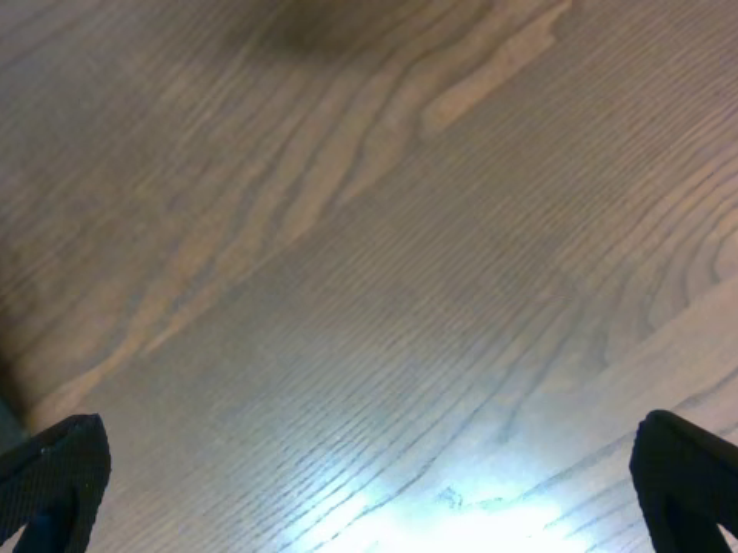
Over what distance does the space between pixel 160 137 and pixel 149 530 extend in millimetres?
252

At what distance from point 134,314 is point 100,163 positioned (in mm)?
97

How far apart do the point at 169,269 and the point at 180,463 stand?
12.4 cm

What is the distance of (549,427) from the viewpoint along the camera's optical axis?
0.31 metres

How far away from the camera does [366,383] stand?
1.026ft

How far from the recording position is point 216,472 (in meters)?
0.32

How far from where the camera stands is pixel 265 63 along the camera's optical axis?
0.31 m

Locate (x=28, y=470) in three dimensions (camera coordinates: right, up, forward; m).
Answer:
(-0.048, -0.027, 0.070)

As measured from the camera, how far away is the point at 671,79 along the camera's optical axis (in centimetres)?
30.0

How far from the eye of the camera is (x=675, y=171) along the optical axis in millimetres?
302

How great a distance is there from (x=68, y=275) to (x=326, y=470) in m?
0.21

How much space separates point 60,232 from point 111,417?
0.12 metres

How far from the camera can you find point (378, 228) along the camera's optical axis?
309 mm

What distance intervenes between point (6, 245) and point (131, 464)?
0.16 meters

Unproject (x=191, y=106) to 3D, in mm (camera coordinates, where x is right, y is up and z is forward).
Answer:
(-110, 106, 310)

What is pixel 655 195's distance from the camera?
11.92 inches

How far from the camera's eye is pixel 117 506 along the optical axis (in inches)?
12.63

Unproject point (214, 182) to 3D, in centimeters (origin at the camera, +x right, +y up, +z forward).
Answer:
(-9.6, 5.9, 31.1)
